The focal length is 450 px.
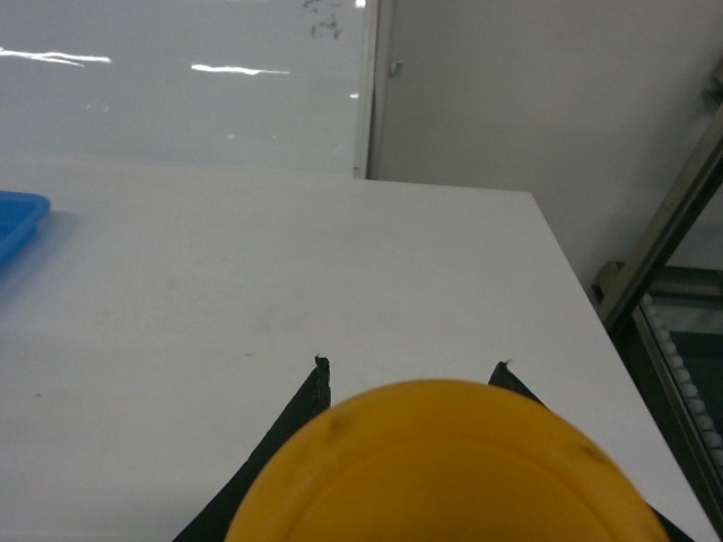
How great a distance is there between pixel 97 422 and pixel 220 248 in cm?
22.8

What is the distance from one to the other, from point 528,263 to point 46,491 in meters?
0.505

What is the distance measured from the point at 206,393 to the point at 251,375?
3.9 centimetres

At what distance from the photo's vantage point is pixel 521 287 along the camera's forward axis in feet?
1.682

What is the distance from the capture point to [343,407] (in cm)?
8.0

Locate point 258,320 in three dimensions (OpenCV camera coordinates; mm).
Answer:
(-107, 37, 438)

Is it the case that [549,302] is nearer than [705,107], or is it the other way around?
[549,302]

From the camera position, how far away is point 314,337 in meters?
0.428

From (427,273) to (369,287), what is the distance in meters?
0.073

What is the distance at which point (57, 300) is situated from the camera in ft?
1.416

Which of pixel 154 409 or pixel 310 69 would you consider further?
pixel 310 69

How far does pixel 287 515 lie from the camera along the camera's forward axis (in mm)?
61

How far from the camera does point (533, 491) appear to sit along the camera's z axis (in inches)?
2.83

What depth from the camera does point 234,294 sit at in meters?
0.461

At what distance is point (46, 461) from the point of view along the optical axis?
12.56 inches

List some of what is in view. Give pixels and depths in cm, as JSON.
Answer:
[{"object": "yellow button", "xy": [452, 475], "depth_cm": 6.7}]

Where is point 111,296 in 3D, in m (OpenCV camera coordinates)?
(-0.253, 0.014, 0.443)
